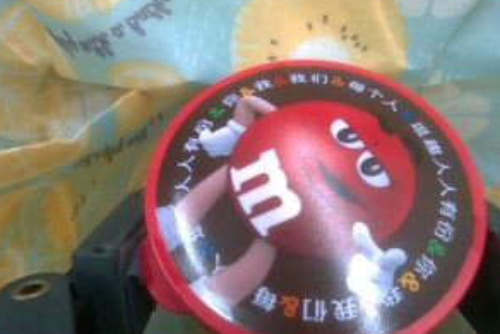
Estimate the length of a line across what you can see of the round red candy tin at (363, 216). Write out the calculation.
True span ≈ 5.9 cm
Opposite edges: (147, 206), (484, 223)
Apparent span = √((484 − 147)² + (223 − 206)²) = 337 px
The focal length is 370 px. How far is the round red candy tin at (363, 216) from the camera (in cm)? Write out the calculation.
Distance = focal length × true span / apparent span = 370 × 5.9 / 337 = 6.5 cm
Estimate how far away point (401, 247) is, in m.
0.06
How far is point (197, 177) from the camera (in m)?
0.07
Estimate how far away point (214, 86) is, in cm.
7.6
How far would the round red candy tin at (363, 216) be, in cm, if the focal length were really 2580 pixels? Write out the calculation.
Distance = focal length × true span / apparent span = 2580 × 5.9 / 337 = 45.2 cm
